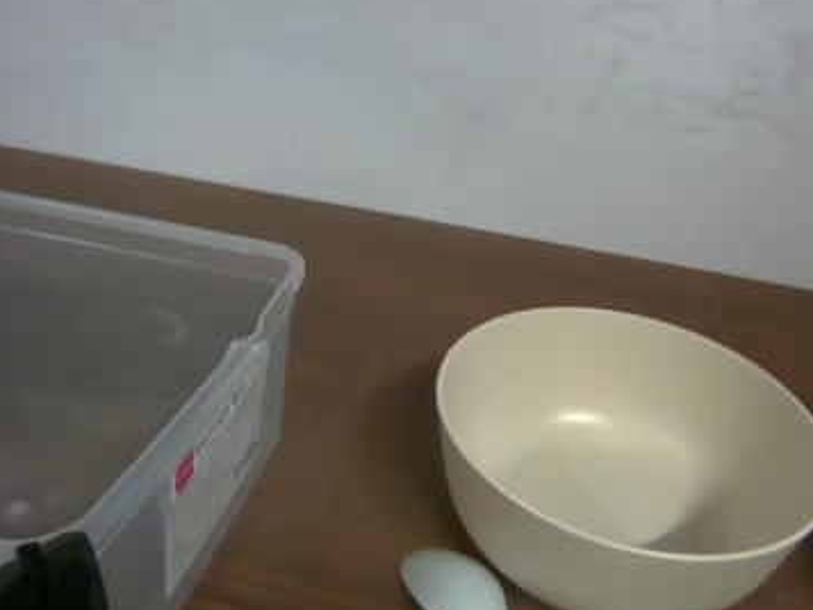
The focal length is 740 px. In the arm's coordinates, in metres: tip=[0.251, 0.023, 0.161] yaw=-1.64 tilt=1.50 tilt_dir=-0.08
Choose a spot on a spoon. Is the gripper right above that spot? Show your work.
Spoon: at (479, 606)
Where the gripper would land: below the picture
Offset right in the picture: about 0.026 m
Offset up in the picture: about 0.129 m
Picture right, in the arm's axes = (cos(yaw), sin(yaw)) = (cos(-1.64), sin(-1.64)) = (-0.069, -0.998)
Picture up, in the arm's axes = (-sin(yaw), cos(yaw)) = (0.998, -0.069)
Move = offset right * picture right + offset up * picture up = 0.026 * (-0.069, -0.998) + 0.129 * (0.998, -0.069) = (0.127, -0.035) m
Target = tip + move = (0.251, 0.023) + (0.127, -0.035) = (0.378, -0.012) m
Length of the move = sqrt(0.127^2 + (-0.035)^2) = 0.132 m
Lined up (within 0.02 m)? 0.132 >= 0.02, so no
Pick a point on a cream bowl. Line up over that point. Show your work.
Cream bowl: at (634, 463)
Where the gripper would land: below the picture
Offset right in the picture: about 0.108 m
Offset up in the picture: about 0.229 m
Picture right, in the arm's axes = (cos(yaw), sin(yaw)) = (cos(-1.64), sin(-1.64)) = (-0.069, -0.998)
Picture up, in the arm's axes = (-sin(yaw), cos(yaw)) = (0.998, -0.069)
Move = offset right * picture right + offset up * picture up = 0.108 * (-0.069, -0.998) + 0.229 * (0.998, -0.069) = (0.221, -0.124) m
Target = tip + move = (0.251, 0.023) + (0.221, -0.124) = (0.472, -0.101) m
Length of the move = sqrt(0.221^2 + (-0.124)^2) = 0.253 m
Lined up before moving (within 0.02 m)? 0.253 >= 0.02, so no
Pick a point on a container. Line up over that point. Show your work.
Container: at (58, 231)
Where the gripper would land: below the picture
Offset right in the picture: about -0.181 m
Offset up in the picture: about 0.247 m
Picture right, in the arm's axes = (cos(yaw), sin(yaw)) = (cos(-1.64), sin(-1.64)) = (-0.069, -0.998)
Picture up, in the arm's axes = (-sin(yaw), cos(yaw)) = (0.998, -0.069)
Move = offset right * picture right + offset up * picture up = -0.181 * (-0.069, -0.998) + 0.247 * (0.998, -0.069) = (0.259, 0.164) m
Target = tip + move = (0.251, 0.023) + (0.259, 0.164) = (0.510, 0.187) m
Length of the move = sqrt(0.259^2 + 0.164^2) = 0.307 m
Lined up before moving (within 0.02 m)? 0.307 >= 0.02, so no
